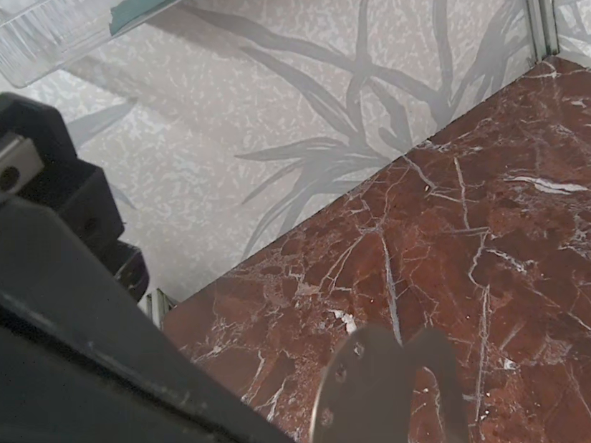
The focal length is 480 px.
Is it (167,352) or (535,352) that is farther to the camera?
(535,352)

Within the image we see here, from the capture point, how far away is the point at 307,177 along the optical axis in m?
0.782

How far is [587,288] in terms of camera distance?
427 mm

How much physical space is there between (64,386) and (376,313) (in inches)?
18.47

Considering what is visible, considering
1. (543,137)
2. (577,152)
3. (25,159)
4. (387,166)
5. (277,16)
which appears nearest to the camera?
(25,159)

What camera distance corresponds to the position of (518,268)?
48.2cm

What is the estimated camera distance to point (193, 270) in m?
0.803

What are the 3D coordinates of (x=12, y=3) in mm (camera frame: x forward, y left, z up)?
(587, 308, 225)

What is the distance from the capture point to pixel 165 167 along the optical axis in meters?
0.723

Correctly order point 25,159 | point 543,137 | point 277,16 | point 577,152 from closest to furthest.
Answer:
1. point 25,159
2. point 577,152
3. point 543,137
4. point 277,16

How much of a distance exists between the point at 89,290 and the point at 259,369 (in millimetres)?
487

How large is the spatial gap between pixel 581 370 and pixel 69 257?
0.413 m

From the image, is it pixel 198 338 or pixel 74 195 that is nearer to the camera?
pixel 74 195

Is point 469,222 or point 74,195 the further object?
point 469,222

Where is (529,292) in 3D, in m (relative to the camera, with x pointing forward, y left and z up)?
(0.456, -0.234, -0.067)

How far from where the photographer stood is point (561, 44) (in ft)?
2.429

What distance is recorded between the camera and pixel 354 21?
0.691 meters

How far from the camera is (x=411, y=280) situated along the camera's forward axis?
0.546m

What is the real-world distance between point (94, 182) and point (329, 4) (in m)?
0.604

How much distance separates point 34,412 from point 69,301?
0.020 metres

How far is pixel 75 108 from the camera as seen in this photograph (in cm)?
66.2

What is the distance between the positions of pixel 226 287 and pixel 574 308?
46.2 cm

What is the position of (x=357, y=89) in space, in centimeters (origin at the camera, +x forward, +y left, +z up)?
(73.6, -9.7, 18.7)
